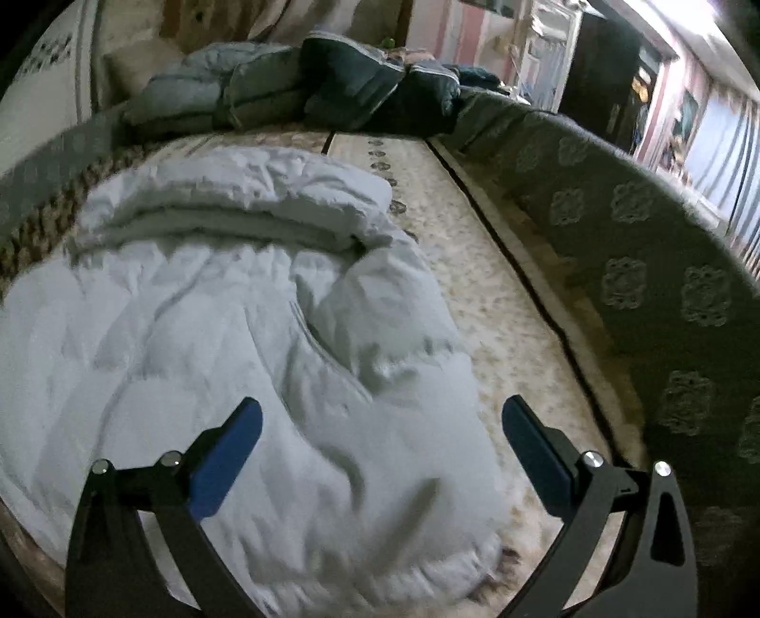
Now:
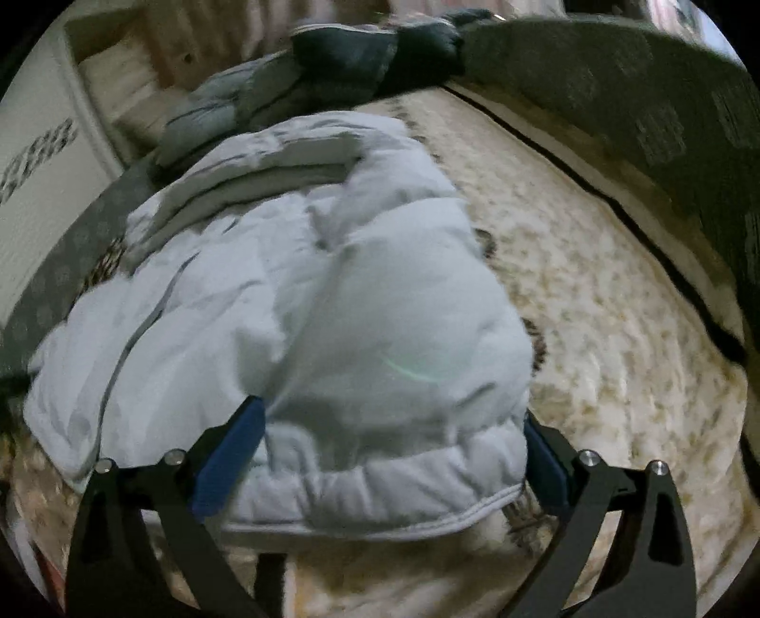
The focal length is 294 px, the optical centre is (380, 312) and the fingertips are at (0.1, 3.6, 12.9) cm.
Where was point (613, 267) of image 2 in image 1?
[549, 401]
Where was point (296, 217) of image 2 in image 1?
[283, 285]
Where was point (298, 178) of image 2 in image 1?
[286, 232]
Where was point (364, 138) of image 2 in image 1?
[367, 217]
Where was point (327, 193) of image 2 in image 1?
[316, 264]
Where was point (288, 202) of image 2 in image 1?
[274, 261]
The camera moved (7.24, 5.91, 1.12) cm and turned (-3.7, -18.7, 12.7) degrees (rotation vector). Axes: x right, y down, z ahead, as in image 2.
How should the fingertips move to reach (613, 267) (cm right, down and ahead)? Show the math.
Match in image 1: (549, 401)
Lens distortion: too large to triangulate
Depth: about 16.4 cm
Right of the camera: about 17.2 cm
Down from the camera: about -3.3 cm
Offset = (right, down, depth) - fingertips = (17.2, -3.3, 16.4) - (0.1, 3.6, 12.9) = (17.1, -6.9, 3.5) cm
Between the fingers? no
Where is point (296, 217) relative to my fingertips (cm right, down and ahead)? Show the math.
Match in image 1: (283, 285)
Lens distortion: small
Without the rotation = (283, 285) rotated by (3.7, 18.7, -12.7) degrees = (376, 278)
Shift in x = 376 - 296 = 80 px
Pixels from centre = 376 - 380 = -4 px
Depth = (focal length * move right - pixels from centre * move ahead) / shift = (294 * 7.24 - (-4) * 1.12) / 80 = (2128.56 - (-4.48)) / 80 = 2133.04 / 80 = 26.7 cm
Right of the camera: about -8.2 cm
Down from the camera: about -9.3 cm
Offset = (right, down, depth) - fingertips = (-8.2, -9.3, 26.7) - (0.1, 3.6, 12.9) = (-8.3, -12.9, 13.8) cm
Between the fingers? no
